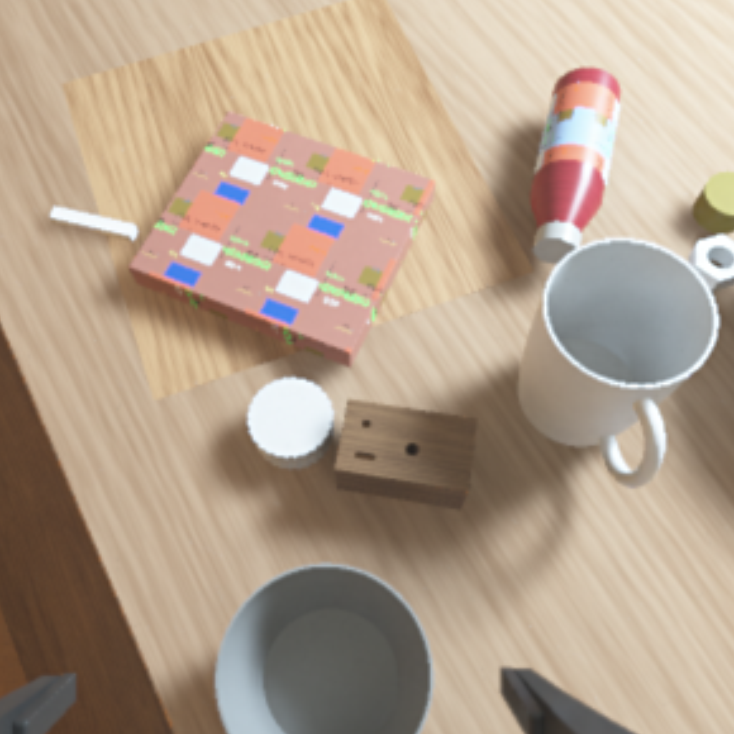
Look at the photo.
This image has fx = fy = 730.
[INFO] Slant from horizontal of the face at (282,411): 0 deg
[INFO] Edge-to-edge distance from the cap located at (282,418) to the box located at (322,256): 3 cm
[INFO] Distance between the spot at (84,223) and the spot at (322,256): 18 cm
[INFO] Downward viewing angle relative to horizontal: 64 deg
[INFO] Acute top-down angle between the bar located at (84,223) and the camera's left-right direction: 15 deg
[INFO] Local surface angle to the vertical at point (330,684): 90 deg
